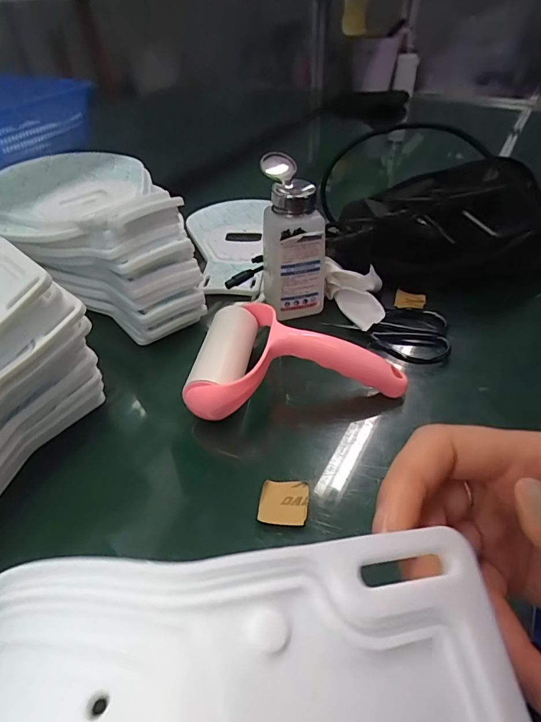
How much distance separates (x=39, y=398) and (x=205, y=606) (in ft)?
0.87

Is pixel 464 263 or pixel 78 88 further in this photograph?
pixel 78 88

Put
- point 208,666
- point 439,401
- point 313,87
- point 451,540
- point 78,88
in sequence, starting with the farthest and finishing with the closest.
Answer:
point 313,87 → point 78,88 → point 439,401 → point 451,540 → point 208,666

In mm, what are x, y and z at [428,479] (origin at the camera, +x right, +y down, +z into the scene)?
(46, 35, 126)

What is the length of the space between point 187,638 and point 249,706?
16mm

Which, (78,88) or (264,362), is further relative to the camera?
(78,88)

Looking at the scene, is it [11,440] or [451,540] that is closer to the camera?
[451,540]

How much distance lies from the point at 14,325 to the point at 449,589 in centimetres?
26.3

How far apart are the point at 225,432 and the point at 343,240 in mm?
232

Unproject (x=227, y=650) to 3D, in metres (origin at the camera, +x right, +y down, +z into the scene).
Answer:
(-0.008, 0.056, 0.084)

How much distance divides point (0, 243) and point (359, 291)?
0.31 meters

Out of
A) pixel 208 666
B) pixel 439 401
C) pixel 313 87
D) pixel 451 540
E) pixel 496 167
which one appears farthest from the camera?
pixel 313 87

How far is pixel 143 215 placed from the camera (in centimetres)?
34.7

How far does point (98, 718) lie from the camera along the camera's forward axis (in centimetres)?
7.7

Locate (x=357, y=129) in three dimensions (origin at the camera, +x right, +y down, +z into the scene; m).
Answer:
(0.218, -0.581, 1.087)

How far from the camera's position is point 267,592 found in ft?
0.30

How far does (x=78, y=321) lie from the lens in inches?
11.48

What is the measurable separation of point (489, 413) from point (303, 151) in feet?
3.83

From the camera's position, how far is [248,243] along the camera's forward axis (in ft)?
1.85

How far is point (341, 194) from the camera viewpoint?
1.40 meters

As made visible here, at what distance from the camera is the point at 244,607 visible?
0.09 m

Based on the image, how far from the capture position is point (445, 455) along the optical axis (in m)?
0.13

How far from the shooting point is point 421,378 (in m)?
0.38
